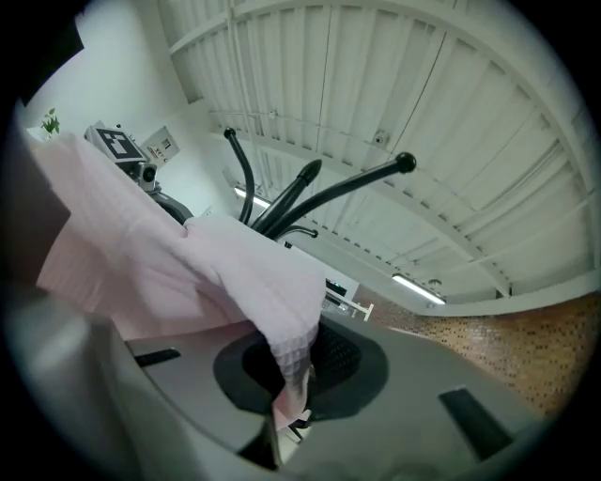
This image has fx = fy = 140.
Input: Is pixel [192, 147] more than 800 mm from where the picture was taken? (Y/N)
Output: Y
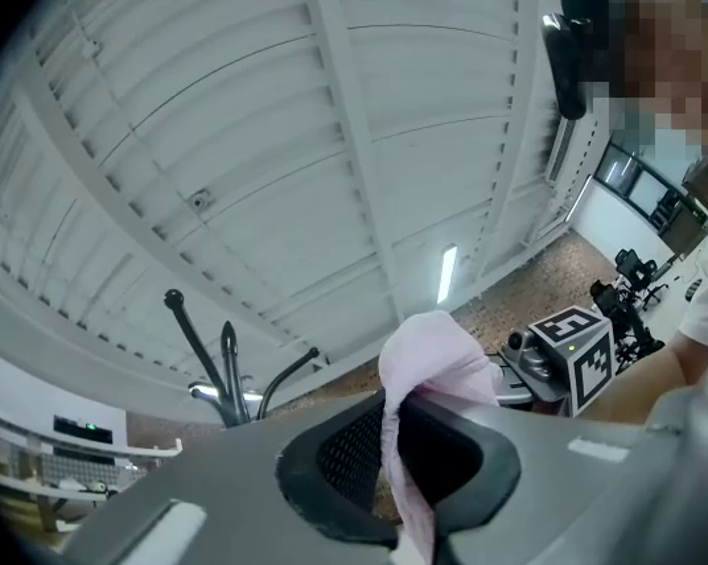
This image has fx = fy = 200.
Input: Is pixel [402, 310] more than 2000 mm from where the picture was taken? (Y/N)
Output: Y
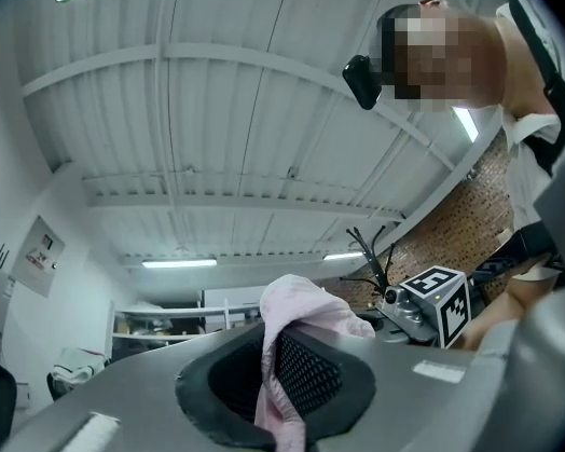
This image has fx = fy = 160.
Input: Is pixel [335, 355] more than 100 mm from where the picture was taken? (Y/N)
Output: N
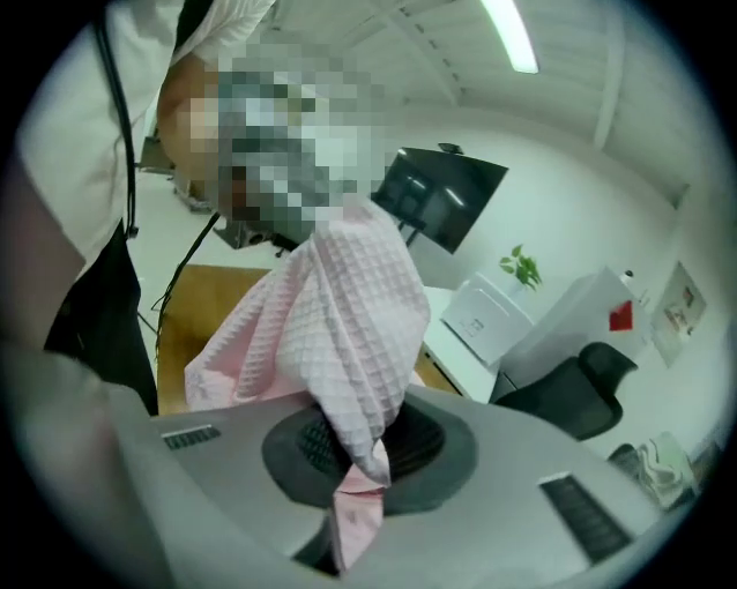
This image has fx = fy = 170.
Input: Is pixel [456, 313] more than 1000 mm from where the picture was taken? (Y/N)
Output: N
